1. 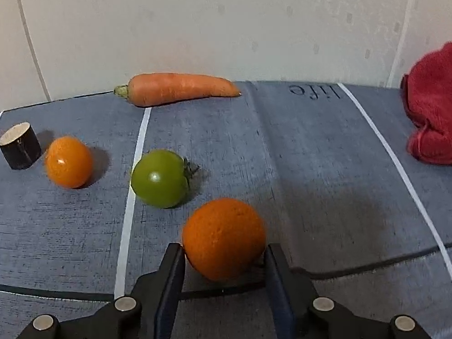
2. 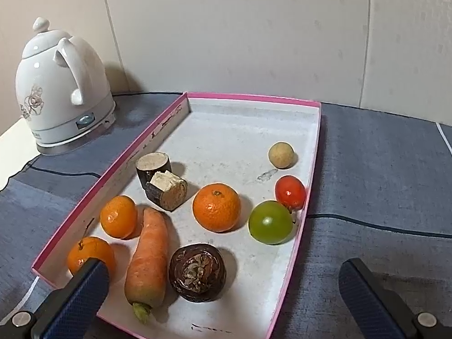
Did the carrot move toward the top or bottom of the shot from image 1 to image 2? bottom
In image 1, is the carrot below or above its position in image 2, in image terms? above
